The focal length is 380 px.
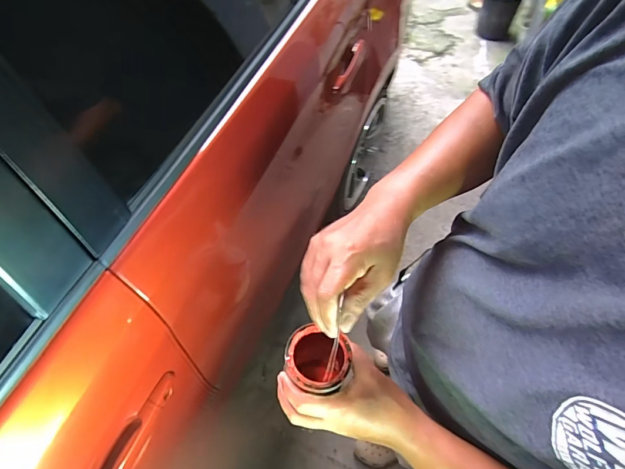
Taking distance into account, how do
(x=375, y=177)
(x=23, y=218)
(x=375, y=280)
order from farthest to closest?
(x=375, y=177) > (x=23, y=218) > (x=375, y=280)

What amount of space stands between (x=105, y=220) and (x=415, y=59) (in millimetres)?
2354

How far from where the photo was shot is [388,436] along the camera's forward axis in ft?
1.30

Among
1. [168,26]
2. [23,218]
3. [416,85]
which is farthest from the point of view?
[416,85]

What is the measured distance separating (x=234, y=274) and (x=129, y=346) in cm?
59.7

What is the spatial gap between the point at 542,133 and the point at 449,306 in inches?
7.18

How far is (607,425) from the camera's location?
0.787 feet

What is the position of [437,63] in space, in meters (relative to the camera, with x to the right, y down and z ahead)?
(0.777, -1.062, 2.344)

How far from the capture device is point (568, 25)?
27.1 cm

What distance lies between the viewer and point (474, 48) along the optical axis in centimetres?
249.9

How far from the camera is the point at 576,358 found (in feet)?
0.88

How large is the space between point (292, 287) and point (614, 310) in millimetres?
1329

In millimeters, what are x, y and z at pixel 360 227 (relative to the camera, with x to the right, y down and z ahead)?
(44, -7, 345)

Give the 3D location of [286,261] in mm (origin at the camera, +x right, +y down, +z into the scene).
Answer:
(-103, 108, 1491)

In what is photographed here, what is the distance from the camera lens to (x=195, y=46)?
128.9 cm

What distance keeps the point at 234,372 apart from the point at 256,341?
0.473 feet

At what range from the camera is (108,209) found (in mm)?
474

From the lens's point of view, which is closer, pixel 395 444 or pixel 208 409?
pixel 395 444

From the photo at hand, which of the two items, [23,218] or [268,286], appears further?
[268,286]

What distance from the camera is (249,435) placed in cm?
134.4

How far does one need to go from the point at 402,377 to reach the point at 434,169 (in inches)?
13.93

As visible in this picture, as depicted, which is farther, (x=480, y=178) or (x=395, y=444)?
(x=480, y=178)

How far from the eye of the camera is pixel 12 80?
0.37 m
